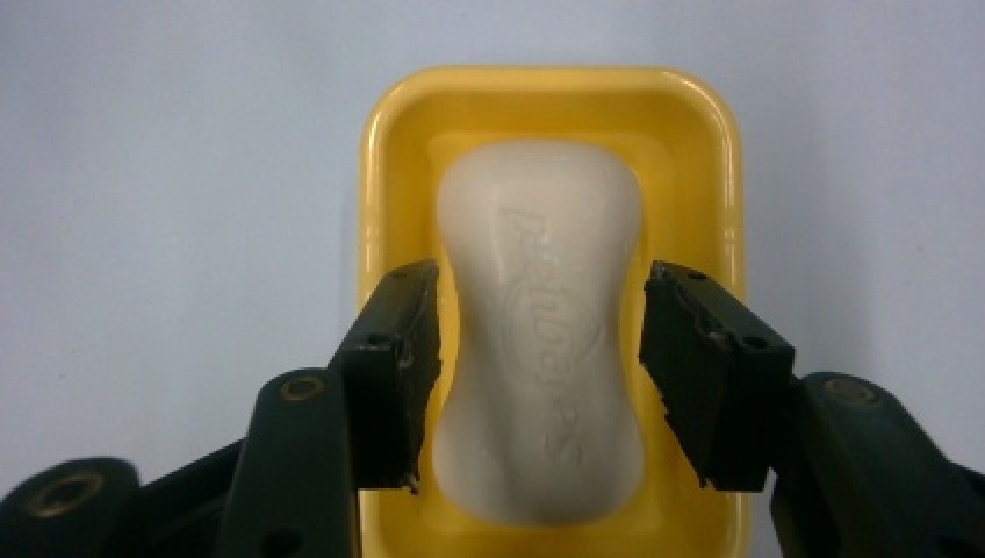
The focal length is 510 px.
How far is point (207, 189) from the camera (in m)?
0.158
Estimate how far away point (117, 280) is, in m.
0.157
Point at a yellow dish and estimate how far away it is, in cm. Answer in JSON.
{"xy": [642, 110], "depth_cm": 12.8}
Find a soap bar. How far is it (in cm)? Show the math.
Position in the image: (537, 447)
Edges: (537, 140), (537, 524)
Size in the image = 524 - 140 = 384 px
Real size ≈ 7.3 cm
Depth = focal length · real size / size in the image = 510 · 7.3 / 384 = 9.7 cm
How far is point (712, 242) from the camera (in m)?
0.124
